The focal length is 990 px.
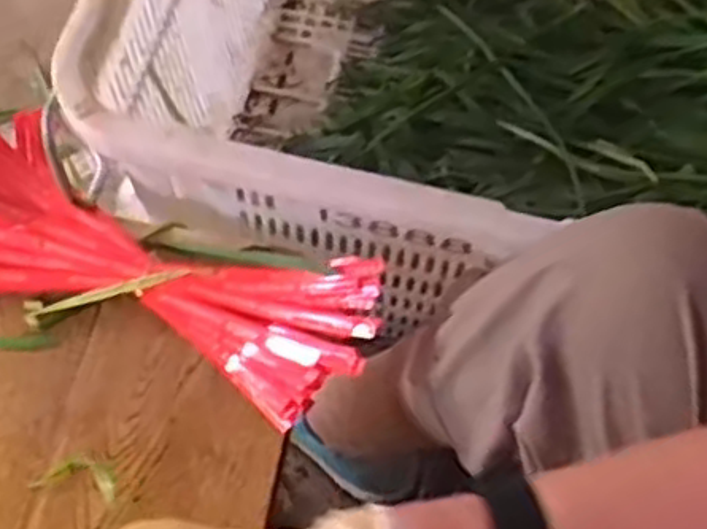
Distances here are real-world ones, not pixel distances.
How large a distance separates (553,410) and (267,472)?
21.7cm

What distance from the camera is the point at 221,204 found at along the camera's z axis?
744mm

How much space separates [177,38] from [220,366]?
1.071ft

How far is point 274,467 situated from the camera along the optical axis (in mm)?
673

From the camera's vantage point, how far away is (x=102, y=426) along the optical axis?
0.68 meters

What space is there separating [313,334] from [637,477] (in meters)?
0.29

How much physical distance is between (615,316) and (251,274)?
28.6 cm

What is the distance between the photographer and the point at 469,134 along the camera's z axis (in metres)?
0.96

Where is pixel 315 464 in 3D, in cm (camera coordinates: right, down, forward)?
(-3.6, 18.2, 92.0)

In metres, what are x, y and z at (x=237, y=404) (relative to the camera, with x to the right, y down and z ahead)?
(-0.081, 0.095, 0.686)

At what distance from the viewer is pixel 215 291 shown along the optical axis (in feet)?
2.27

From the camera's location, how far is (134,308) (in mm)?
704

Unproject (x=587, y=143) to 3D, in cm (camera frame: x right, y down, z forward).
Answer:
(22.2, -11.6, 95.5)

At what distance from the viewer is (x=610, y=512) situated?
1.348 feet

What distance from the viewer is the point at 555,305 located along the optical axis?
515 millimetres

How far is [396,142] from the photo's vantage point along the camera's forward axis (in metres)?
0.99

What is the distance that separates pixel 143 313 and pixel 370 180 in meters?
0.19
